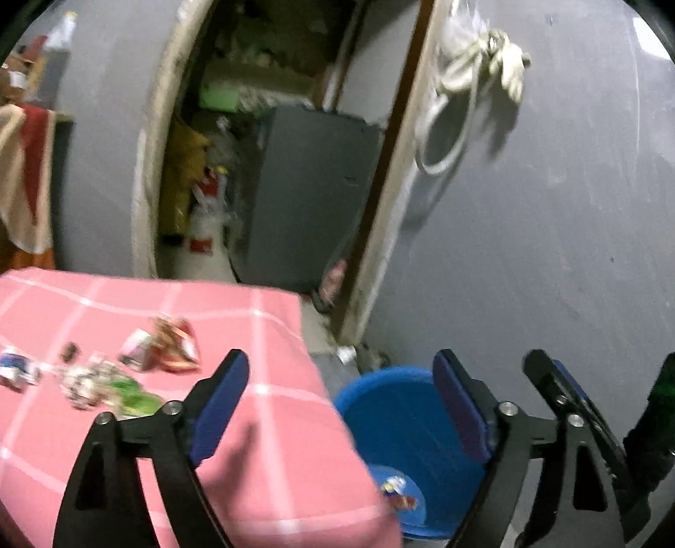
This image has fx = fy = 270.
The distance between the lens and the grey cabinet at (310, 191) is 105.5 cm.
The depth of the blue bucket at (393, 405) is 38.5 cm.
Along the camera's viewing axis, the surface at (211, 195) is 135.2 cm out.
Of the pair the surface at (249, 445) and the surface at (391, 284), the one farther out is the surface at (391, 284).
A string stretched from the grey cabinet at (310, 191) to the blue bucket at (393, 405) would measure 88.8 cm.
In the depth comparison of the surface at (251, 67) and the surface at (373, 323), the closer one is the surface at (373, 323).
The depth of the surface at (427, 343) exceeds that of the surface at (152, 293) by 55.9 cm.
